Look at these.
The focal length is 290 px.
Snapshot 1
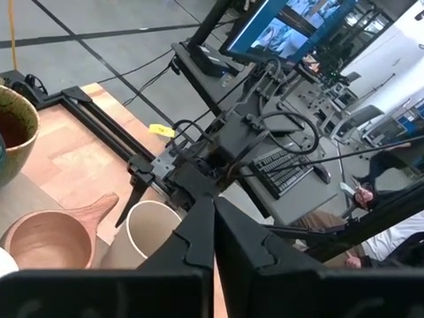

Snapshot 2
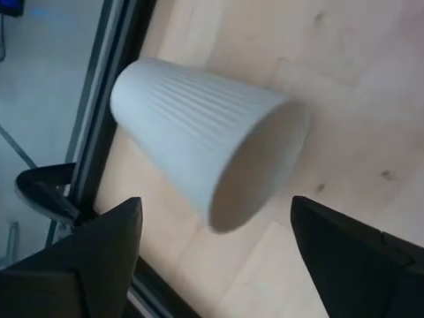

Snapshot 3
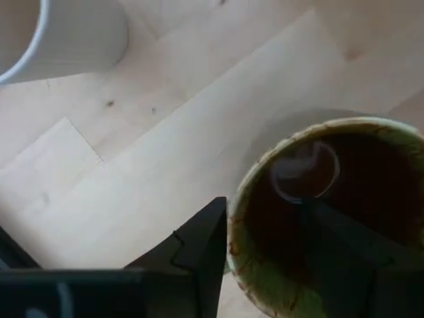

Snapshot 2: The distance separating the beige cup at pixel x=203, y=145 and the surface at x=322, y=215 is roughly 5.7 cm.
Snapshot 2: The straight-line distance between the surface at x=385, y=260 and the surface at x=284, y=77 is 13.6 cm.
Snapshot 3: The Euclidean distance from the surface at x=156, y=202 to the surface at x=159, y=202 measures 0.2 cm.
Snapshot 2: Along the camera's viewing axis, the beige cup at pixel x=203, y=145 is 12.5 cm out.
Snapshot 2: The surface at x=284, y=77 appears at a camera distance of 17.9 cm.
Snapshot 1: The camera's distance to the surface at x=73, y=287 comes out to 3.4 cm.
